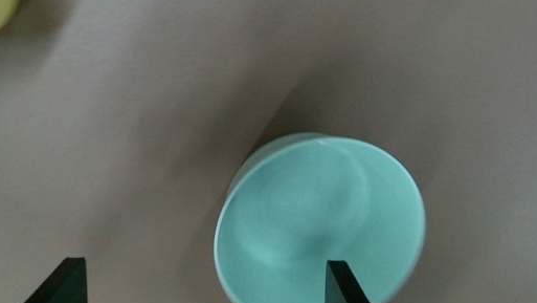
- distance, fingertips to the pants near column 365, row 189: no pants visible
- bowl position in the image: column 319, row 230
